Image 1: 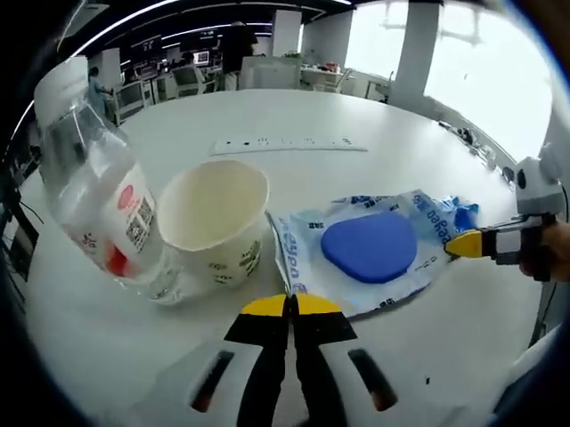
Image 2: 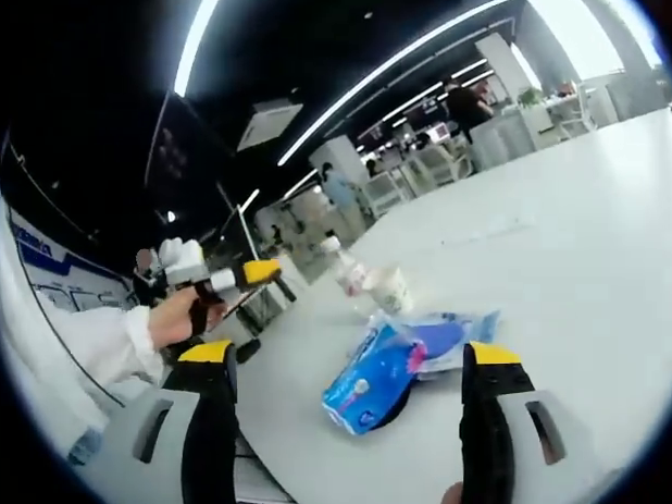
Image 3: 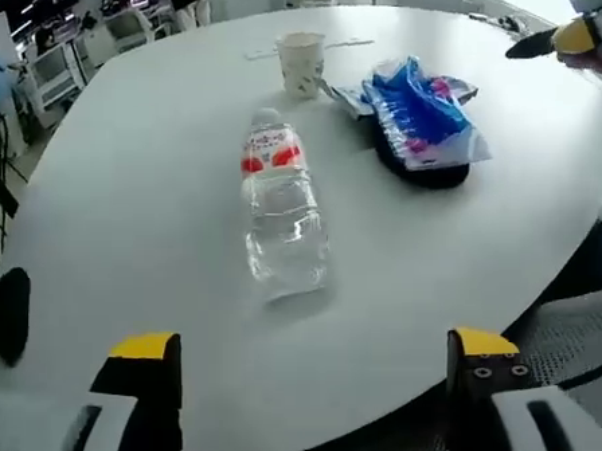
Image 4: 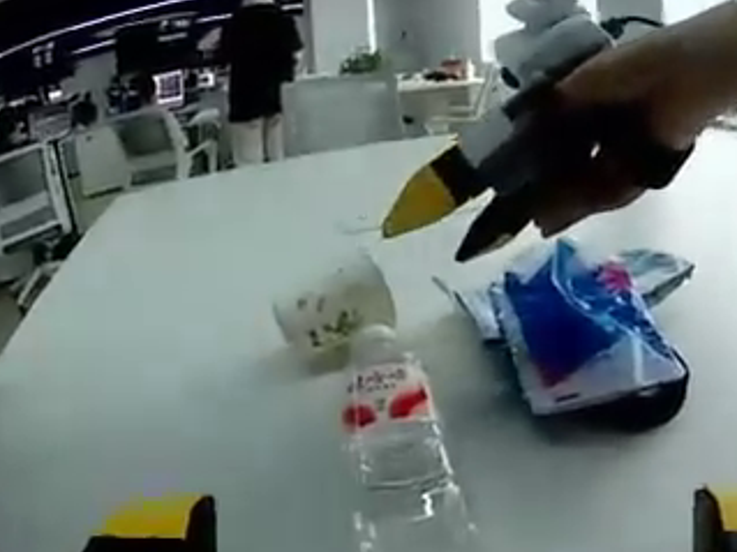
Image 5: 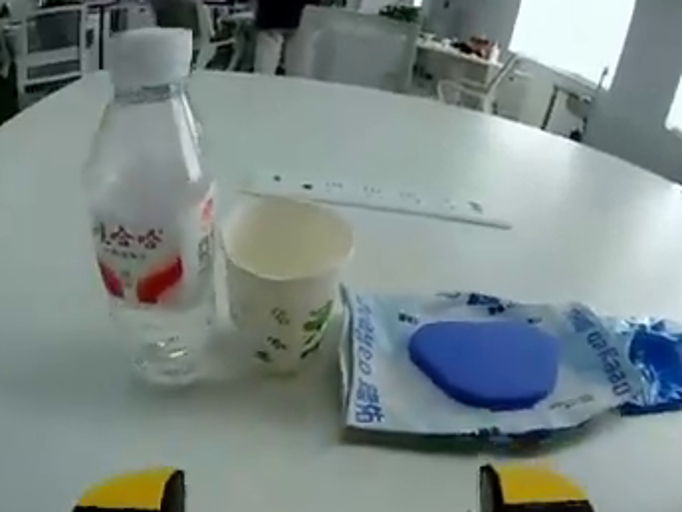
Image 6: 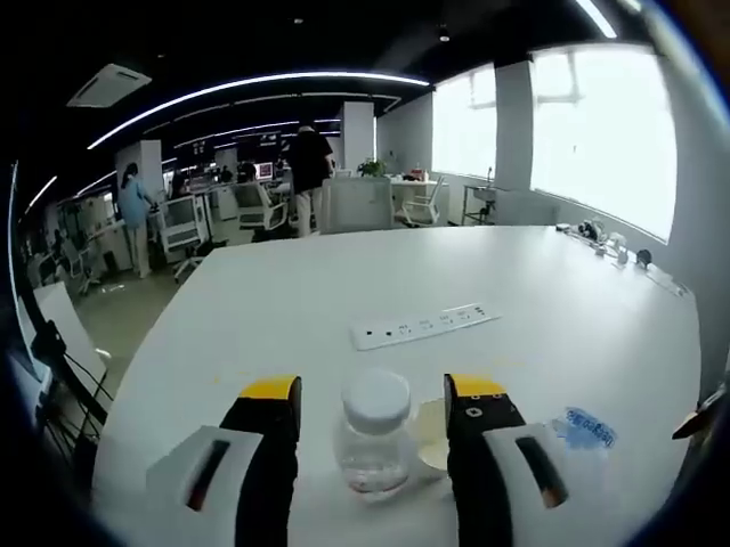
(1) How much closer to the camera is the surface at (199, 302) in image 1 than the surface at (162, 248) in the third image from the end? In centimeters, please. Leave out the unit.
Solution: 54.6
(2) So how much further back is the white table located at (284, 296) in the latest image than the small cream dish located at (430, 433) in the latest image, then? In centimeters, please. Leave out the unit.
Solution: 34.0
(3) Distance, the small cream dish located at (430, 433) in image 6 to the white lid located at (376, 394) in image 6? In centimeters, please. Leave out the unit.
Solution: 11.4
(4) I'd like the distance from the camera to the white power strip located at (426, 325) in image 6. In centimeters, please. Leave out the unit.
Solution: 42.3
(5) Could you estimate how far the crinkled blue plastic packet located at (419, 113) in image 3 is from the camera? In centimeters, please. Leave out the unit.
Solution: 24.0
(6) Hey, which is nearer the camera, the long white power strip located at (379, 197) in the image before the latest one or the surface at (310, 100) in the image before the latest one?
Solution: long white power strip located at (379, 197) in the image before the latest one
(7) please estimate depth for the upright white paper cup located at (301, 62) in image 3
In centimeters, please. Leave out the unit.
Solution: 30.9
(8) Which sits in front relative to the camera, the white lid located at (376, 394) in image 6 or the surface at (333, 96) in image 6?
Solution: white lid located at (376, 394) in image 6
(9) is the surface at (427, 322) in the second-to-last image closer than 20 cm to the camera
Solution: nope
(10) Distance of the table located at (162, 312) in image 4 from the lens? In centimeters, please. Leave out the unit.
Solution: 48.4
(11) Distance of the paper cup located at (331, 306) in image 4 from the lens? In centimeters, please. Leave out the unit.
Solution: 35.5
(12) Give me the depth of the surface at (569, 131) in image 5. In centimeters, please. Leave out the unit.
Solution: 273.0
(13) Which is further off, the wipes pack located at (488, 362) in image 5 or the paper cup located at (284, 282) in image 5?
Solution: wipes pack
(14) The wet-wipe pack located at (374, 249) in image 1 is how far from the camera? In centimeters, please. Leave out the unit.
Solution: 16.3
